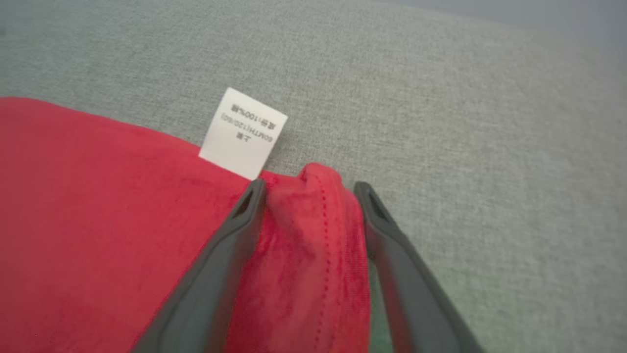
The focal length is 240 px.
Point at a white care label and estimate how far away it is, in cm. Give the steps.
Pixel: (243, 133)
Edges: (225, 168), (258, 101)
Span in pixels = sqrt((258 - 225)**2 + (168 - 101)**2) = 75 px
Real span ~ 3.0 cm
Depth = focal length * real span / span in pixels = 240 * 3.0 / 75 = 9.6 cm
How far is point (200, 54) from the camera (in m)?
0.137
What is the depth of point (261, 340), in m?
0.073
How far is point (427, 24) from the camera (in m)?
0.166
